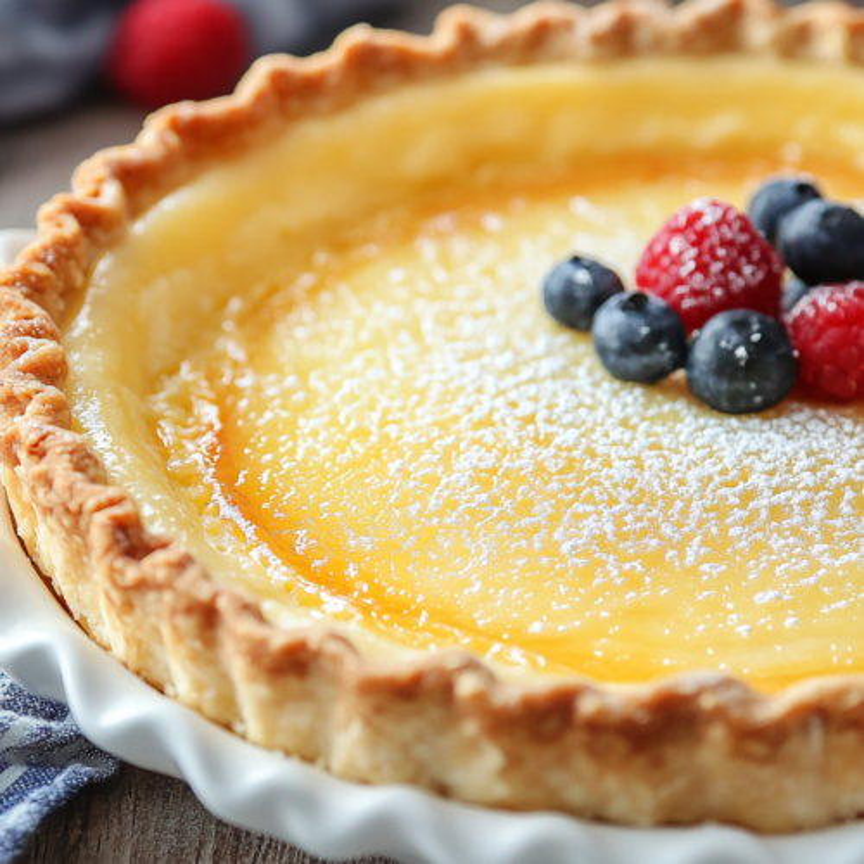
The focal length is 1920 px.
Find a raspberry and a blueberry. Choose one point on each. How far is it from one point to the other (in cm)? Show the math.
Raspberry: pixel (711, 265), depth ≈ 27.7 cm
Blueberry: pixel (742, 362), depth ≈ 26.4 cm
Gap across the image ≈ 1.5 cm
Depth gap = 27.7 - 26.4 = 1.3 cm
Straight-line distance = √(gap across the image² + depth gap²) = √(1.5² + 1.3²) = 2.0 cm
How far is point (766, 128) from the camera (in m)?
0.337
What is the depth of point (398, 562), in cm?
25.0
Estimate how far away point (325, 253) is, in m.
0.310
